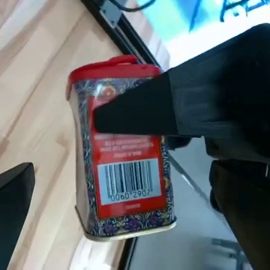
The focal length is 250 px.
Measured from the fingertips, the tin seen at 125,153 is 11 millimeters away.
